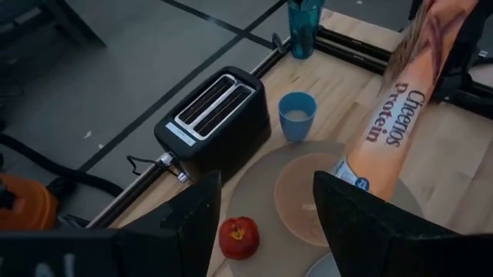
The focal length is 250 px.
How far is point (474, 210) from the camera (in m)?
0.464
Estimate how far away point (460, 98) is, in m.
0.575
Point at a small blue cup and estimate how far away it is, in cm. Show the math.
Location: (296, 103)
Endpoints: (297, 91), (297, 141)
Size in pixels = 141 - 91 = 50 px
Physical size ~ 11.3 cm
Depth = focal length * physical size / size in pixels = 250 * 11.3 / 50 = 56.5 cm
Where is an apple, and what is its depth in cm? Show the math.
Location: (239, 231)
Endpoints: (239, 217), (239, 259)
Size in pixels = 259 - 217 = 42 px
Physical size ~ 6.8 cm
Depth = focal length * physical size / size in pixels = 250 * 6.8 / 42 = 40.5 cm
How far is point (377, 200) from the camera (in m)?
0.077
